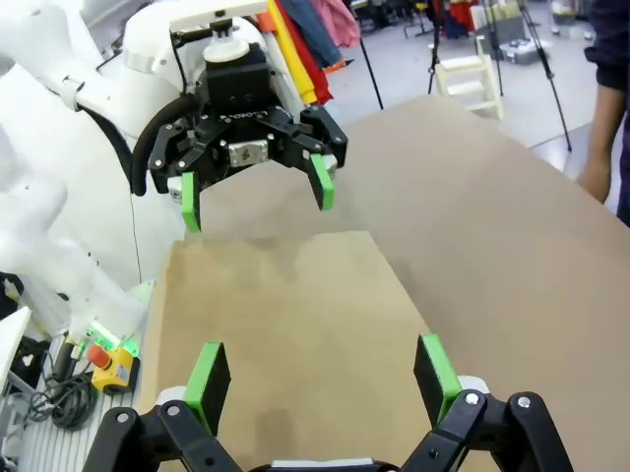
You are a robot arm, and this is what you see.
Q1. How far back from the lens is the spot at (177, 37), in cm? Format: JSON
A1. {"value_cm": 25.4}

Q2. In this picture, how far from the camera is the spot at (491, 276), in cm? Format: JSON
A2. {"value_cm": 33.9}

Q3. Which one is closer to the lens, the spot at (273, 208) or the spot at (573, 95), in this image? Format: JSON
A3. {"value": "spot at (273, 208)"}

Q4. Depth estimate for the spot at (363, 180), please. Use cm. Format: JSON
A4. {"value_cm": 55.5}

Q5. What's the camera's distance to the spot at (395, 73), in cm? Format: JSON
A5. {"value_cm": 339.2}

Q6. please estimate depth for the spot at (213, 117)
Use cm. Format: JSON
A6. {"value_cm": 28.5}

